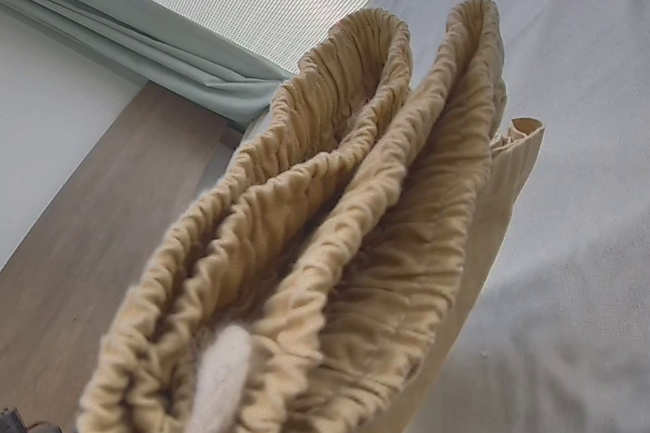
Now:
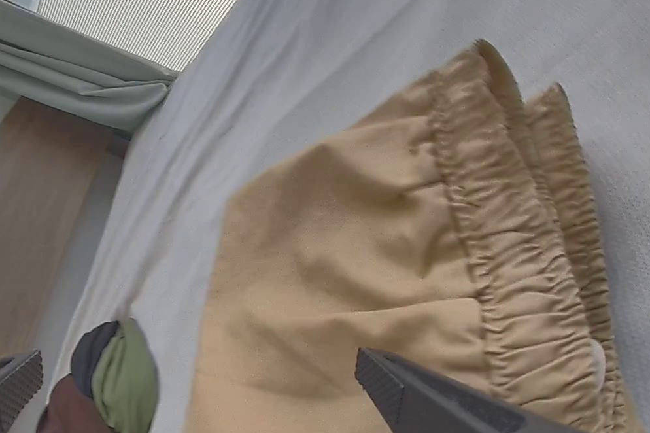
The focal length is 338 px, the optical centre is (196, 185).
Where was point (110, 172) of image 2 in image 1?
[222, 160]
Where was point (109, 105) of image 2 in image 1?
[230, 98]
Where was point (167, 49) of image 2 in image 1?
[286, 51]
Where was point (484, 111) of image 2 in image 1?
moved
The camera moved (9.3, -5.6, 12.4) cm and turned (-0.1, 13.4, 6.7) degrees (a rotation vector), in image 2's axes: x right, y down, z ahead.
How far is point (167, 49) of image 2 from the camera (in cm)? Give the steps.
Match in image 1: (286, 51)
Lens distortion: too large to triangulate
Depth ≈ 111.8 cm
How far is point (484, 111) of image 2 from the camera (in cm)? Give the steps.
Match in image 1: it moved, so can't triangulate
Depth ≈ 9.9 cm
